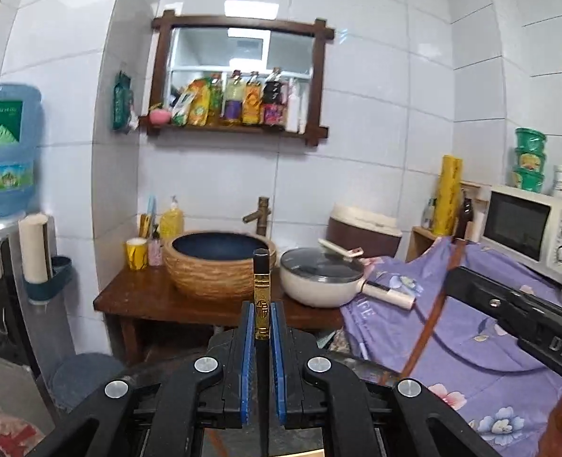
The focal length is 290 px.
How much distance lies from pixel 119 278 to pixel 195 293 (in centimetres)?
34.4

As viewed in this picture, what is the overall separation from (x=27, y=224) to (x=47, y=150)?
305 mm

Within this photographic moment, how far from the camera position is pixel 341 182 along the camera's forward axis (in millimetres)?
1251

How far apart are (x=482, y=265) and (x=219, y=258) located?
0.989 metres

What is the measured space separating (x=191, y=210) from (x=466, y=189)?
120.1 centimetres

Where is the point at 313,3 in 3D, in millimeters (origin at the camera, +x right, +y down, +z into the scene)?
(168, -1029, 1035)

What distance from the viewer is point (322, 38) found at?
1052 millimetres

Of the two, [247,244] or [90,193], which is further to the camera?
[247,244]

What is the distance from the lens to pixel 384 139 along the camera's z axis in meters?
1.228

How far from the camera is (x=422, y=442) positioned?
0.148ft

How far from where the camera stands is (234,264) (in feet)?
2.713

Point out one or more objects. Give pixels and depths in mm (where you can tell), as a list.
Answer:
- black chopstick (262, 294)
- woven basin (217, 266): 811 mm
- wooden stand (150, 299): 847 mm
- white pot (319, 280): 847 mm
- microwave (530, 228)
- purple flowered cloth (477, 342): 694 mm

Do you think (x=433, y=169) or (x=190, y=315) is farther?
(x=433, y=169)

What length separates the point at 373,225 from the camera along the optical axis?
1.067 metres

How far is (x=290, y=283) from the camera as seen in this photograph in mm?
901

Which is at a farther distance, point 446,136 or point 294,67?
point 446,136

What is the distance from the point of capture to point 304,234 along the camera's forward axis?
128.3cm

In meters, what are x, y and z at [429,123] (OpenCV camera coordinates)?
(0.733, -0.514, 1.233)
